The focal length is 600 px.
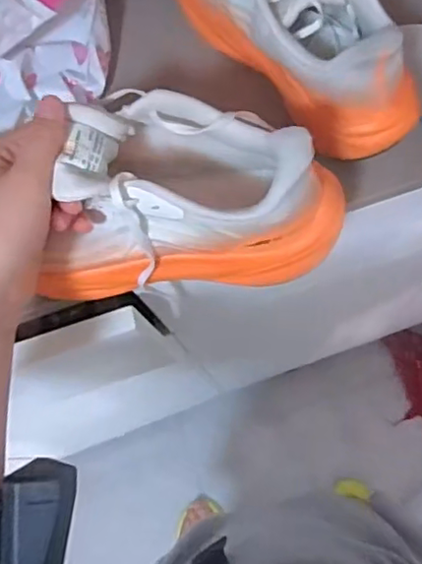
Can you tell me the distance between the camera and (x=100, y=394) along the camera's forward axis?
3.640 feet

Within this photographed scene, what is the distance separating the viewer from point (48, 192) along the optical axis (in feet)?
1.122

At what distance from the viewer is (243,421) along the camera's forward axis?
1.554 metres

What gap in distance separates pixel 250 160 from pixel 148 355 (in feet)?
2.579

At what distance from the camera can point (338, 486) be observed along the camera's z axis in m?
1.419

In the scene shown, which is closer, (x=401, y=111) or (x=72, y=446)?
(x=401, y=111)

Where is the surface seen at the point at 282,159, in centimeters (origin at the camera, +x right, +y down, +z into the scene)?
(4.0, -6.9, 32.1)

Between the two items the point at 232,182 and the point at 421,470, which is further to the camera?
the point at 421,470

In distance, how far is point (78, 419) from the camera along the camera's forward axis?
43.41 inches

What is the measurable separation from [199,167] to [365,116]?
12.0 centimetres

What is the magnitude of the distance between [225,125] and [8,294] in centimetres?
15.6

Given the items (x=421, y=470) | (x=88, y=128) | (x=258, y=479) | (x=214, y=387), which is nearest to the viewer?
(x=88, y=128)

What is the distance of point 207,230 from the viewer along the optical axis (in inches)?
13.91

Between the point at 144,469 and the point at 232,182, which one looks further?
the point at 144,469

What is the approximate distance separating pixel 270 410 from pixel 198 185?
119.9 cm

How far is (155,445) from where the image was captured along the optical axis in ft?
4.880

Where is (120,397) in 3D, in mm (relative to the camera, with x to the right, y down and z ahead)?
(-154, 193, 1135)

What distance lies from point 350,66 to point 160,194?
14.0cm

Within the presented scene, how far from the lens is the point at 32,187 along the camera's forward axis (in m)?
0.338

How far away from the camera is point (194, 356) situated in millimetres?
1176

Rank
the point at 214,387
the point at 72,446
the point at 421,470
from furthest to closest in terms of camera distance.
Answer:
1. the point at 421,470
2. the point at 214,387
3. the point at 72,446

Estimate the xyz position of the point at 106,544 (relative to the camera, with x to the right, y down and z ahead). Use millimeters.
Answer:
(-214, 550, 1433)

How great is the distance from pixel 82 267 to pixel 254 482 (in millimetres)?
1244
